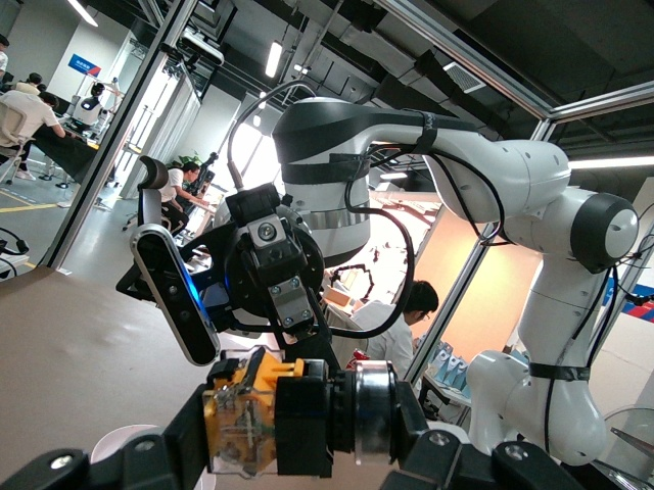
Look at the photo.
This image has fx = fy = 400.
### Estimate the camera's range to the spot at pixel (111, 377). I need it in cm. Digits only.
78.9

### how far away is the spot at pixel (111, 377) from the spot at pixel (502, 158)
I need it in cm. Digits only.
80.9

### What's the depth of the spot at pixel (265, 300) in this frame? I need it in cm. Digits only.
28.2

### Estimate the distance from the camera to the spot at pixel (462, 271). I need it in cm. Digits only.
145.7

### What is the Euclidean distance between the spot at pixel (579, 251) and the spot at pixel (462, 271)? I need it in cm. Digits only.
88.7

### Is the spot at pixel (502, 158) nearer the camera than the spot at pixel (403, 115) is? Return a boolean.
False

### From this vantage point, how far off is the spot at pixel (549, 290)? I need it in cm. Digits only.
66.3

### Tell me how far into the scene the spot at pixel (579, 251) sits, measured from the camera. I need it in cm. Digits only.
58.2

